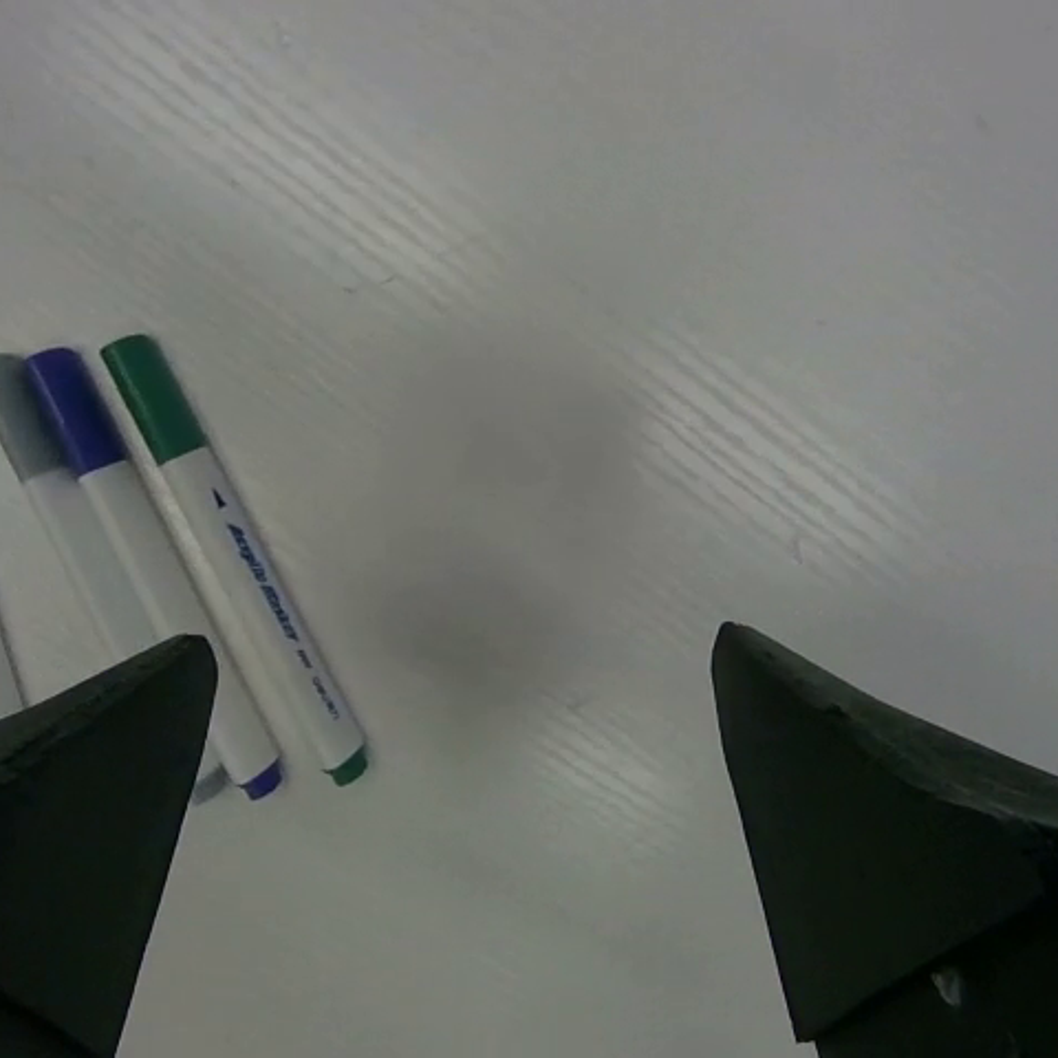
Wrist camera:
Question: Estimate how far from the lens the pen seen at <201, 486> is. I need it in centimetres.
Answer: Somewhere near 21.2 centimetres.

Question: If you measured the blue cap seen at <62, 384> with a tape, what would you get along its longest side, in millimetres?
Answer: Roughly 29 millimetres.

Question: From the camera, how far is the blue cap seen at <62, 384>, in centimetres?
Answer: I'd say 20.4 centimetres.

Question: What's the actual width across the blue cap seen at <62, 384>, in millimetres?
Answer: Looks like 13 millimetres.

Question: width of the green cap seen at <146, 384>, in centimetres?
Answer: Around 1.2 centimetres across.

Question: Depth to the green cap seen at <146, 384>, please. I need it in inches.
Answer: The depth is 8.0 inches.

